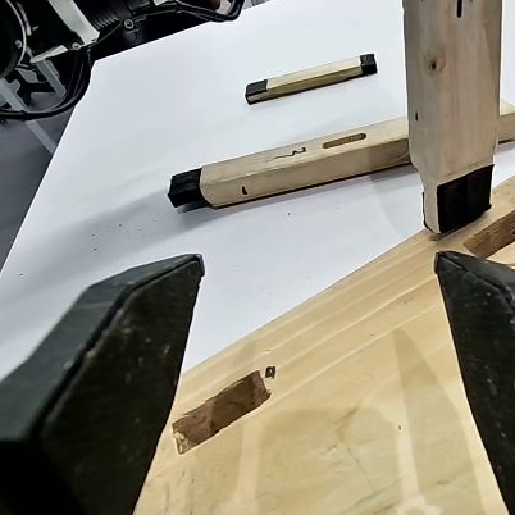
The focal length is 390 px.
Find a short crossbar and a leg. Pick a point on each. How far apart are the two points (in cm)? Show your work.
Short crossbar: pixel (311, 77), depth ≈ 40.3 cm
Leg: pixel (449, 31), depth ≈ 14.5 cm
Offset in the image plane ≈ 10.5 cm
Depth offset = 40.3 - 14.5 = 25.8 cm
Straight-line distance = √(offset in the image plane² + depth offset²) = √(10.5² + 25.8²) = 27.9 cm
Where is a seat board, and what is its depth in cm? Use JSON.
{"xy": [397, 401], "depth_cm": 13.6}
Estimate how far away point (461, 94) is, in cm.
15.8
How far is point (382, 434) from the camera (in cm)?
12.9
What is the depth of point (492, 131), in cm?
17.0
